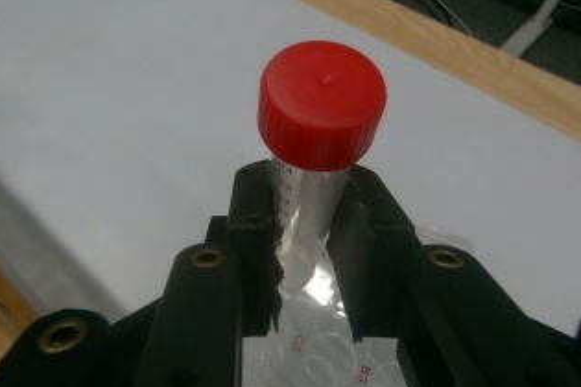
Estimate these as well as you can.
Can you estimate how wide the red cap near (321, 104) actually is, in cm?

1.6 centimeters.

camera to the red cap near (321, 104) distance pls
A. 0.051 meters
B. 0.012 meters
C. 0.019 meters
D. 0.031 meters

A

